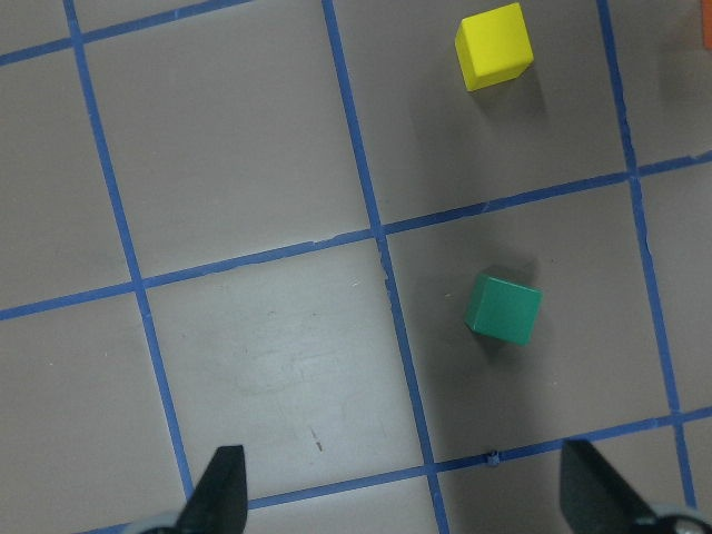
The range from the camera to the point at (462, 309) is 19.3 inches.
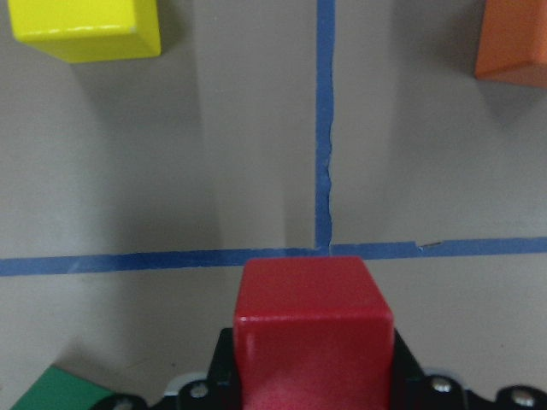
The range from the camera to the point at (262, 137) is 8.5 inches.
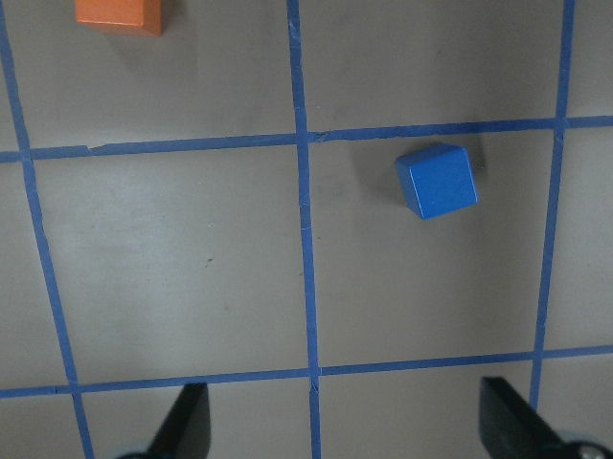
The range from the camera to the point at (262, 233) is 16.6 inches.
